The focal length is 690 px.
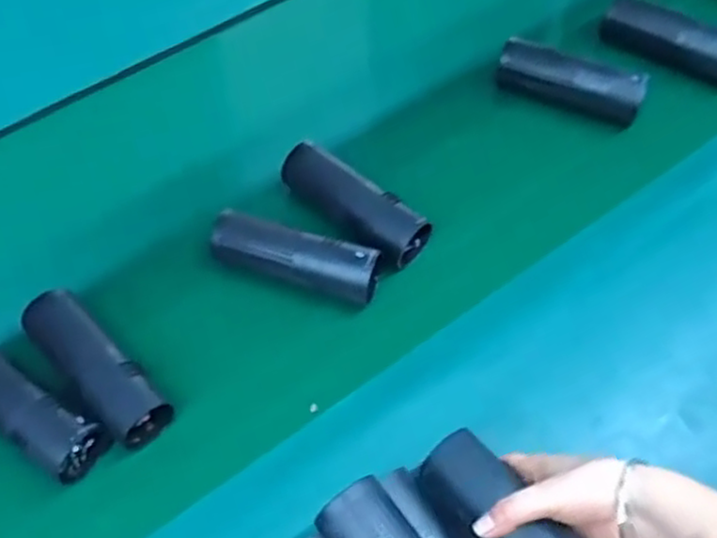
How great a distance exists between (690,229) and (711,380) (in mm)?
156

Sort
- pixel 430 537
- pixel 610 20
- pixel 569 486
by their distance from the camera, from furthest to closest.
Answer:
pixel 610 20, pixel 430 537, pixel 569 486

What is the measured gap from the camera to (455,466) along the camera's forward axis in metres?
0.53

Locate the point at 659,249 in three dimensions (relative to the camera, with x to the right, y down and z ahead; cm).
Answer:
(30.7, -2.0, 71.5)

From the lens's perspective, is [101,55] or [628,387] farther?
[101,55]

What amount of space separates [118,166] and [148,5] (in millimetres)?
247

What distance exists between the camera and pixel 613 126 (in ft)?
2.54

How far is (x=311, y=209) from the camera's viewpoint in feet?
2.36

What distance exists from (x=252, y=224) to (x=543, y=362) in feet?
1.01

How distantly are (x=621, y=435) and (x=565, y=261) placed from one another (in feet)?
0.63

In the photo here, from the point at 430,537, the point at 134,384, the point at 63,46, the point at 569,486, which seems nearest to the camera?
the point at 569,486

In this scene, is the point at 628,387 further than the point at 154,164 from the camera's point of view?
No

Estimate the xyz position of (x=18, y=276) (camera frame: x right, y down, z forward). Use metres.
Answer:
(-0.448, 0.009, 0.904)

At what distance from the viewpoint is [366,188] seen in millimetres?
699

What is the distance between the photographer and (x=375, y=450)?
0.67m

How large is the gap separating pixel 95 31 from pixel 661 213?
0.82m

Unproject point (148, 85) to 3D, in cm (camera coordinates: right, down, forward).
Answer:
(-31.1, -27.1, 101.9)

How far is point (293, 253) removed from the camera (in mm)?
656

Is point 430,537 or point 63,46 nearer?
point 430,537

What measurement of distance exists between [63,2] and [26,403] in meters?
0.66

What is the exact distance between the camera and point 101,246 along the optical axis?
99.2 centimetres

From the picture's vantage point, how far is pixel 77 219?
967 millimetres

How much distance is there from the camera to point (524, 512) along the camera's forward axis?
476mm
